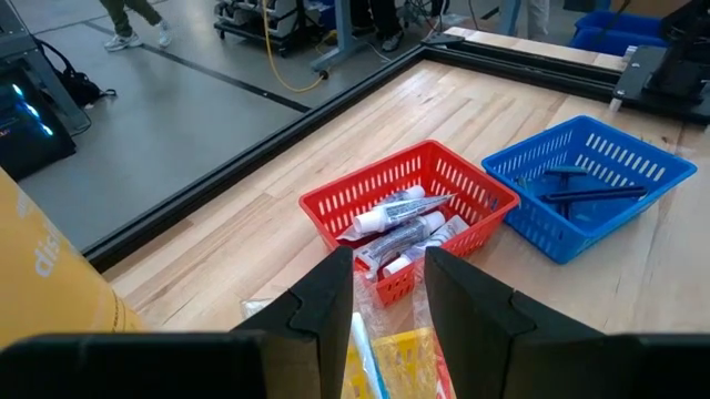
Prompt: Is it the point at column 639, row 290 or the point at column 582, row 78 that's farther from the camera?
Response: The point at column 582, row 78.

Prompt: Depth to the point at column 82, row 71, please.
Response: Roughly 109.7 inches.

Prompt: Would you say the point at column 489, row 109 lies more than 10 inches from where the camera is?
Response: Yes.

Prompt: Which one is deeper in the image, the point at column 209, row 26 or the point at column 290, row 163?
Response: The point at column 209, row 26.

Prompt: Measure how far the point at column 209, row 26 and the point at column 82, row 71 are from each other.
Response: Roughly 46.4 inches.

Prompt: How distant is the point at column 582, row 78 from the point at column 303, row 217?
Response: Roughly 18.5 inches.

Prompt: What's the distance from my viewpoint to the point at column 303, row 217?
Response: Roughly 14.2 inches.

